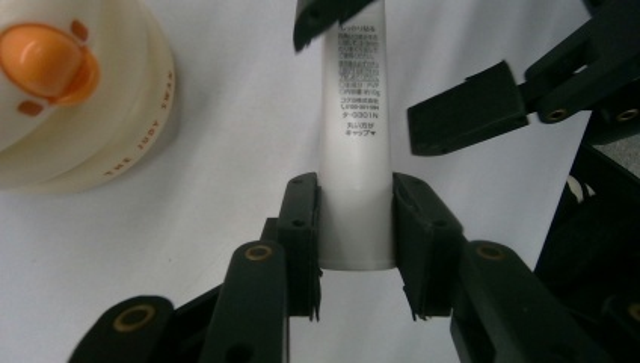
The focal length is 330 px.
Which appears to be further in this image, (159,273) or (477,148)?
(477,148)

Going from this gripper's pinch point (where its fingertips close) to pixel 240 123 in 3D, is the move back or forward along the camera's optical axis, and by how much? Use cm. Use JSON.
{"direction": "forward", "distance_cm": 5.4}

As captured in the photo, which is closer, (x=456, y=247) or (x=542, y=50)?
(x=456, y=247)

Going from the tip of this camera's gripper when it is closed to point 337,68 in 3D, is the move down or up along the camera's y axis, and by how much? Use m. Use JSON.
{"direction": "up", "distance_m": 0.036}

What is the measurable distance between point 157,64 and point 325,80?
90 millimetres

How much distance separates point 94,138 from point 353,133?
0.305ft

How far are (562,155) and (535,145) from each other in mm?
18

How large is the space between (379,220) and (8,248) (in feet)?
0.575

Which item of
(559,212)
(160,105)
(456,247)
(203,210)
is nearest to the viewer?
(456,247)

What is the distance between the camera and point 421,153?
5.03 inches

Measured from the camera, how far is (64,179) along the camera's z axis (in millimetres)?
127

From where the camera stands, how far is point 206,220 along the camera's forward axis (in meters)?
0.163

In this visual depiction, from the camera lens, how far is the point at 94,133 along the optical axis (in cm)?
11.2

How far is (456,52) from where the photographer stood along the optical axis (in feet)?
0.607

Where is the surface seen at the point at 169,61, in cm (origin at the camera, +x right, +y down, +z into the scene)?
(-6.8, -5.5, 14.8)

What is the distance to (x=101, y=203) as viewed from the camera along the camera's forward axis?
0.157 m

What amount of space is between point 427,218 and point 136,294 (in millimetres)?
148

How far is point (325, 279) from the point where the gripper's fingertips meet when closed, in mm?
69

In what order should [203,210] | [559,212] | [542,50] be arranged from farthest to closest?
[559,212] → [542,50] → [203,210]

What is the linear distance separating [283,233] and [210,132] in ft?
0.370

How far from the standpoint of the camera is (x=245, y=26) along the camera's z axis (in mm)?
171

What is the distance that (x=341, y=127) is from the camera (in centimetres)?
8.0

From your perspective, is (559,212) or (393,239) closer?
(393,239)

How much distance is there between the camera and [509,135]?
18.5cm

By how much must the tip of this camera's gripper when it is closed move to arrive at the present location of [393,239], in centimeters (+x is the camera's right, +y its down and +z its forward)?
(0.9, 0.7, -2.9)

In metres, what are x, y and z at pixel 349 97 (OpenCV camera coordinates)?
(0.007, -0.021, 0.081)

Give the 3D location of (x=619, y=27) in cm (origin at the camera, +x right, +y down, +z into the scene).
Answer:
(8.0, -4.1, 8.7)
